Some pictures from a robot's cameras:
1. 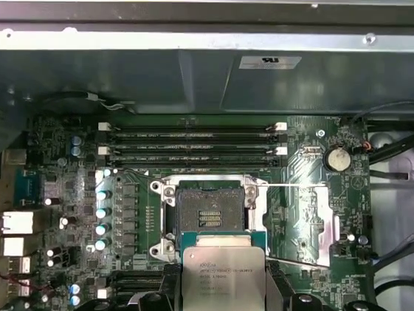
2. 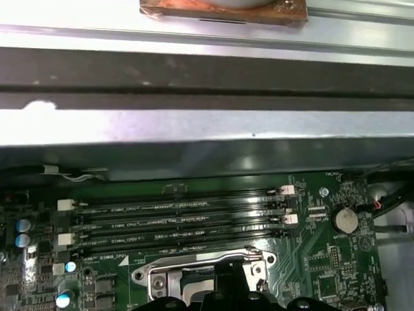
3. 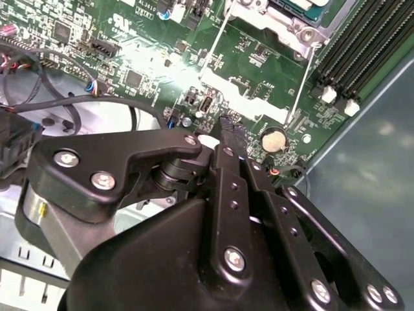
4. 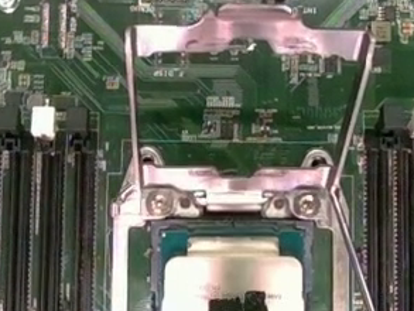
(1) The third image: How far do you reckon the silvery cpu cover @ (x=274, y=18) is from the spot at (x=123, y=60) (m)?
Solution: 0.111
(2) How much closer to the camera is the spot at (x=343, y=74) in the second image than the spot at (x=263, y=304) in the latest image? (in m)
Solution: 0.094
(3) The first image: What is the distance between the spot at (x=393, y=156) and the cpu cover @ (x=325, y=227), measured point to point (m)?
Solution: 0.122
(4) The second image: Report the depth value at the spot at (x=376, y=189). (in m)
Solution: 0.255
